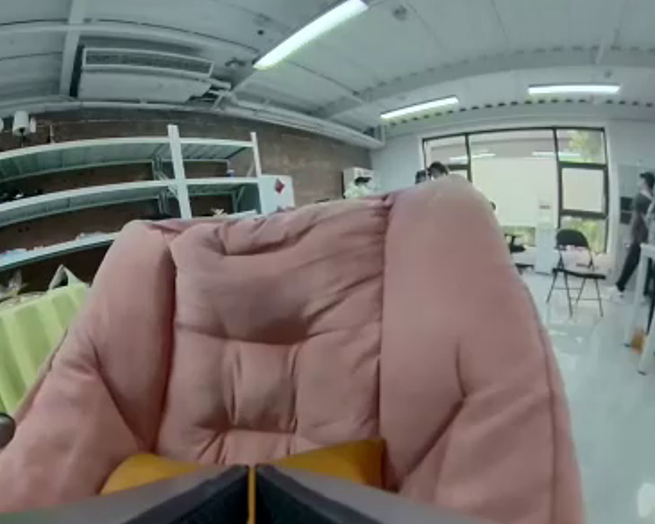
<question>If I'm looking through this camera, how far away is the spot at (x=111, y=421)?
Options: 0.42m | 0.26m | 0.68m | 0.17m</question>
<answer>0.26m</answer>
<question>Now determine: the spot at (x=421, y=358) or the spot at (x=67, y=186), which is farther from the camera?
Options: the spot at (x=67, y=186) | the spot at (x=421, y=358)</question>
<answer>the spot at (x=67, y=186)</answer>
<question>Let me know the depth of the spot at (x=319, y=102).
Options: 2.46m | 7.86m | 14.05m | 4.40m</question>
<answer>4.40m</answer>
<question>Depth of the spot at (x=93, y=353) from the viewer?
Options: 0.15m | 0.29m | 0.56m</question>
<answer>0.29m</answer>
